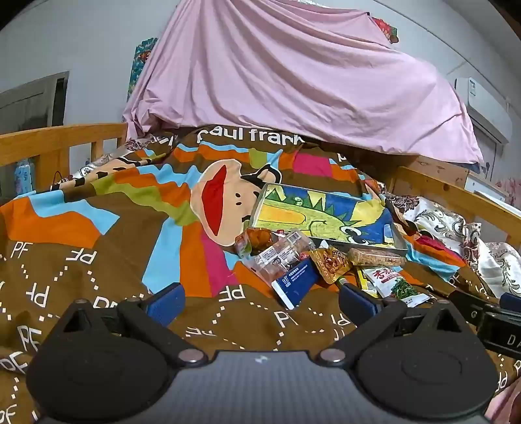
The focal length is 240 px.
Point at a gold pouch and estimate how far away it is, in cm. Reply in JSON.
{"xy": [330, 263], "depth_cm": 38.3}
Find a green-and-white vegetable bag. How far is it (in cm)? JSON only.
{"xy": [399, 285], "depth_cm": 32.5}
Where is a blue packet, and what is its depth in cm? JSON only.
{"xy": [295, 282], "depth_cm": 32.7}
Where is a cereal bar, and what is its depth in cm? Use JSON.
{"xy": [374, 257], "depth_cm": 38.4}
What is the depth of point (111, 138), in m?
0.647
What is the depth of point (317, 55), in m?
0.769
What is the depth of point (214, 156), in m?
0.676
